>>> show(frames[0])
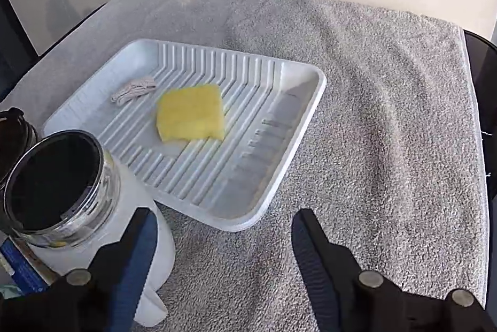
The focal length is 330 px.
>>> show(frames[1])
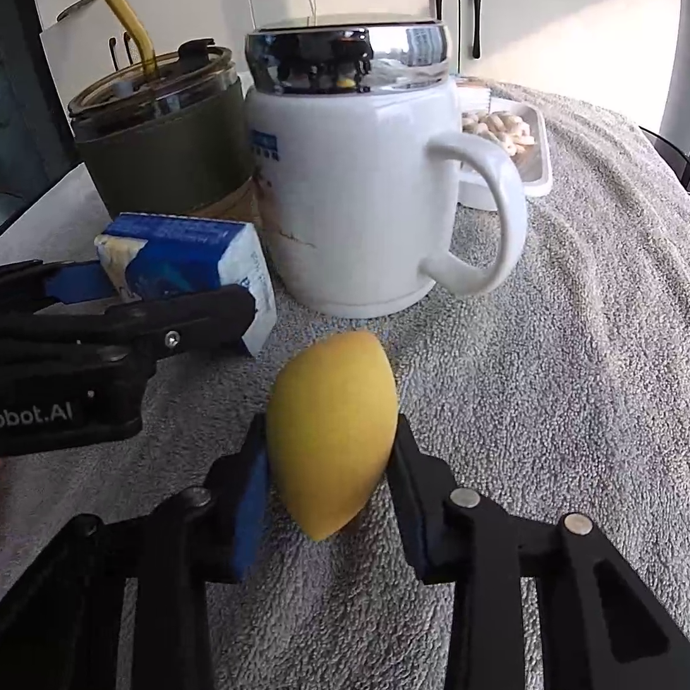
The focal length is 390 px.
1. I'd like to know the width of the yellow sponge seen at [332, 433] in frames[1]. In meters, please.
0.034
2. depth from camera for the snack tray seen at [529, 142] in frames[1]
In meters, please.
0.224
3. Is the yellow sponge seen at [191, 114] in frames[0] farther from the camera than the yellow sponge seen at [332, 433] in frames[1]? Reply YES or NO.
YES
